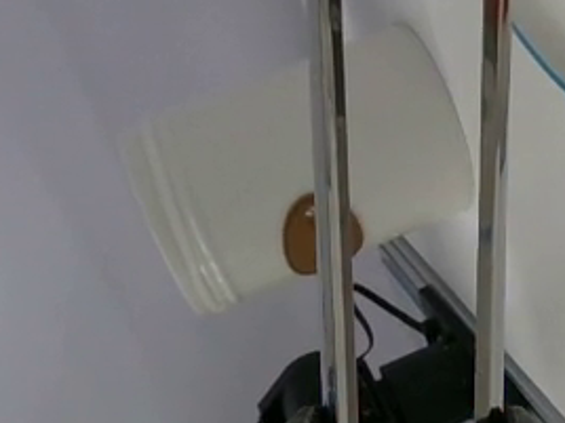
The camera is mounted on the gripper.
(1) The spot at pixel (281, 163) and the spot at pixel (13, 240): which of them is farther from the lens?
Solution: spot at pixel (13, 240)
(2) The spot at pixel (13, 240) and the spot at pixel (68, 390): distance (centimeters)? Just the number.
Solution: 16.5
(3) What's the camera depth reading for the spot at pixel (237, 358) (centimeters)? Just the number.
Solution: 89.8
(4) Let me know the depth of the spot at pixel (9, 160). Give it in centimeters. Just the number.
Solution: 80.4
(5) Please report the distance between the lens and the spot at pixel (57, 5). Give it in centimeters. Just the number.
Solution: 77.4
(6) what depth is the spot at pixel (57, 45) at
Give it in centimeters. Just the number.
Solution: 78.3
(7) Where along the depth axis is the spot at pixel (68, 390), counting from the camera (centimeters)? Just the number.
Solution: 87.8
